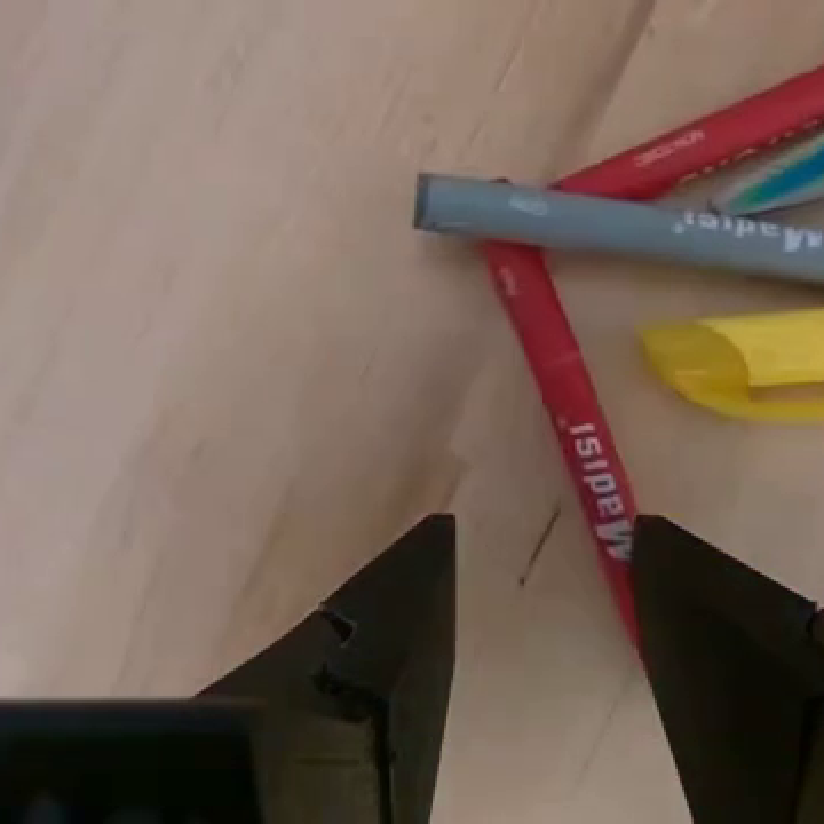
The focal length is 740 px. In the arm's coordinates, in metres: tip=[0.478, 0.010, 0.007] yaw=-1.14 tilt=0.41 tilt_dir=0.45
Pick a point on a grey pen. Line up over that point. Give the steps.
Grey pen: pixel (470, 207)
Where the gripper would land: (547, 538)
Gap right in the picture ≈ -0.011 m
Gap up in the picture ≈ 0.047 m
Picture right, in the arm's axes = (cos(yaw), sin(yaw)) = (cos(-1.14), sin(-1.14)) = (0.418, -0.909)
Picture up, in the arm's axes = (-sin(yaw), cos(yaw)) = (0.909, 0.418)
Move = gap right × picture right + gap up × picture up = -0.011 × (0.418, -0.909) + 0.047 × (0.909, 0.418) = (0.038, 0.030) m
Goal = tip + move = (0.478, 0.010) + (0.038, 0.030) = (0.516, 0.040) m
Distance to move = √(0.038² + 0.030²) = 0.048 m
Lined up to begin with (within 0.02 m)? 0.048 ≥ 0.02, so no
